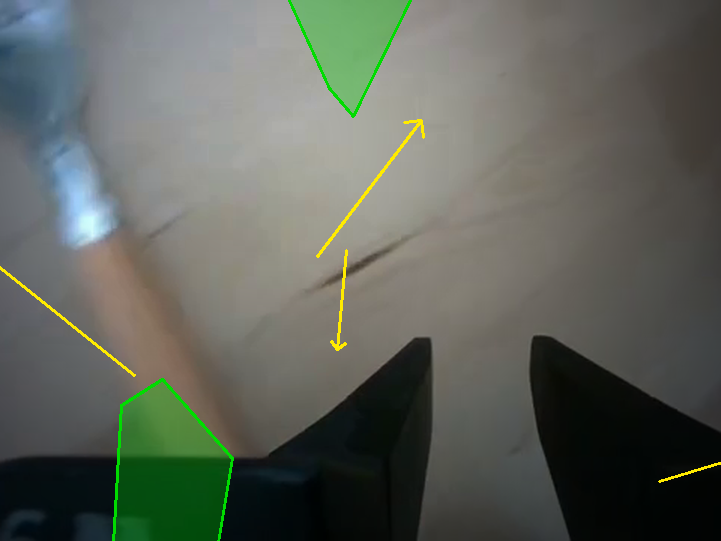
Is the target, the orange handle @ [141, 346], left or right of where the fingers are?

left

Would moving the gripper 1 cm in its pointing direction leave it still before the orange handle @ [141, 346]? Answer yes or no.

yes

